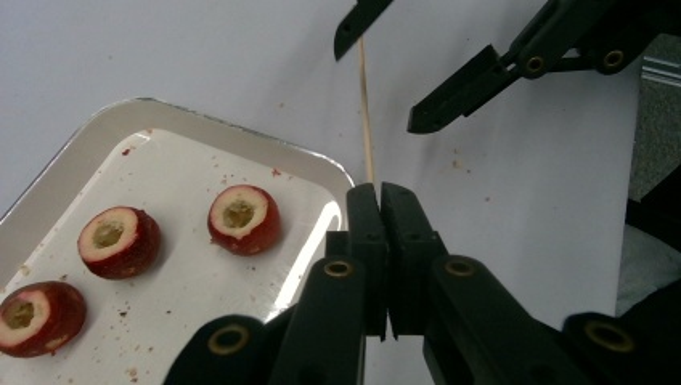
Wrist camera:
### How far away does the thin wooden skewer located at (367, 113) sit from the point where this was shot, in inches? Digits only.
7.6

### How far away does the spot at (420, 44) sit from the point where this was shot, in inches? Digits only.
8.4

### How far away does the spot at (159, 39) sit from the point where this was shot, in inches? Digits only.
9.0

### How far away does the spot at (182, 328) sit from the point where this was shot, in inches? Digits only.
5.8

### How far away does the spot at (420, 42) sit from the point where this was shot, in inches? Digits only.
8.5

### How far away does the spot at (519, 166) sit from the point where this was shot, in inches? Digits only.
6.9

